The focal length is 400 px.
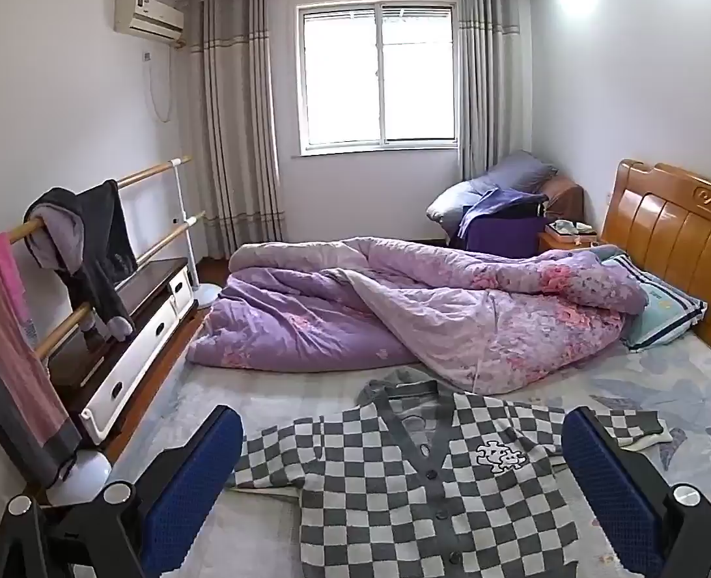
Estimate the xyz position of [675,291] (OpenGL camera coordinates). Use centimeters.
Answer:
(135.5, -0.4, -129.9)

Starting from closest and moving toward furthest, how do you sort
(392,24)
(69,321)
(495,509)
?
(495,509) < (69,321) < (392,24)

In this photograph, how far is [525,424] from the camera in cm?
97.1

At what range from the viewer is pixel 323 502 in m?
0.795

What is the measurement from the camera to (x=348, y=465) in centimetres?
89.7

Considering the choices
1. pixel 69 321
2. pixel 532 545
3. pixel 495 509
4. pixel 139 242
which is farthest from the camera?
pixel 139 242

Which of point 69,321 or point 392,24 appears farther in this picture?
point 392,24

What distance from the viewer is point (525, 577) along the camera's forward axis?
1.864ft

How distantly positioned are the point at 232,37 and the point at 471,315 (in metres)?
3.212

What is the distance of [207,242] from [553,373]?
3.412 m

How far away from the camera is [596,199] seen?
231.6cm

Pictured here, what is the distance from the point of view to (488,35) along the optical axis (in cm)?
283.7

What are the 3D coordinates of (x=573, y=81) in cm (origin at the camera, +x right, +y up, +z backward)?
(157.1, 157.9, -234.5)

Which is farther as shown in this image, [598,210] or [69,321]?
[598,210]

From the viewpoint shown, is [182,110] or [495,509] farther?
[182,110]

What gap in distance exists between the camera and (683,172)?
51.85 inches

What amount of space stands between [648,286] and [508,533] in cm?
131.5

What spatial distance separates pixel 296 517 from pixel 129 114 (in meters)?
2.906

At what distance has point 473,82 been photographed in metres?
3.057

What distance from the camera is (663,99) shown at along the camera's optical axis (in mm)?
1411

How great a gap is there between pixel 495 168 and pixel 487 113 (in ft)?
1.753

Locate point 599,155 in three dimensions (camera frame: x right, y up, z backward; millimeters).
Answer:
(1599, 914, -2184)

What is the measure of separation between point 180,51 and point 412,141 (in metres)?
2.390
